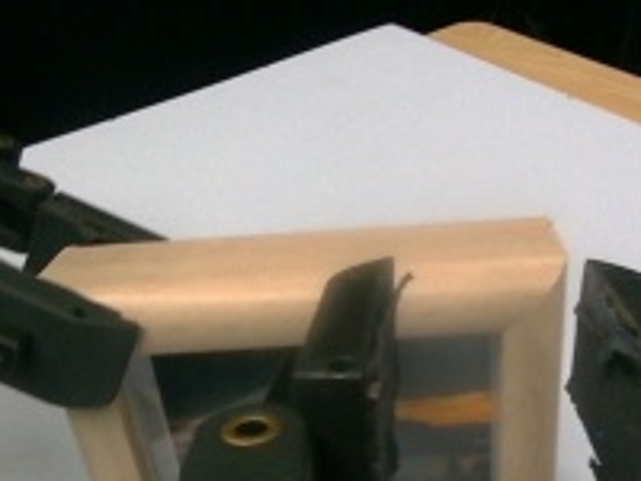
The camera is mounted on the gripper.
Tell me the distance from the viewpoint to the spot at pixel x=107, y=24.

approx. 93.3 cm

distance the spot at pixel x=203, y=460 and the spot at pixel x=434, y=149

approx. 38.6 cm

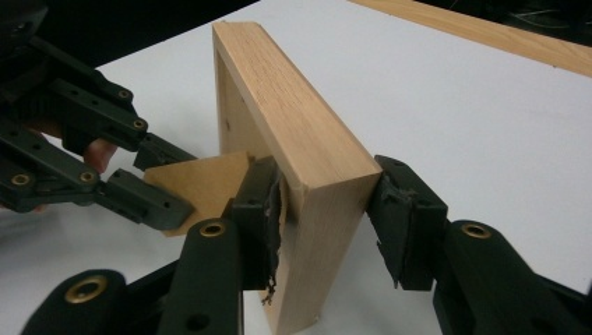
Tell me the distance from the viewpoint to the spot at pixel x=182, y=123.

approx. 30.5 cm

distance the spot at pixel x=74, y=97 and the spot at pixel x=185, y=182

approx. 7.3 cm

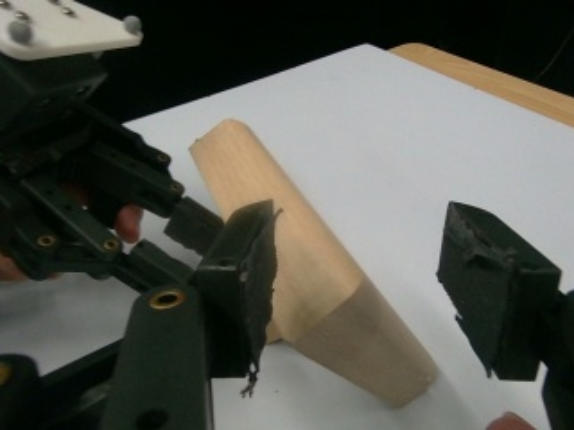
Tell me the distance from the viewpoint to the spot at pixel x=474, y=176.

approx. 32.1 cm

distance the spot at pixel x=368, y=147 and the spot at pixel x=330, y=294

approx. 28.1 cm

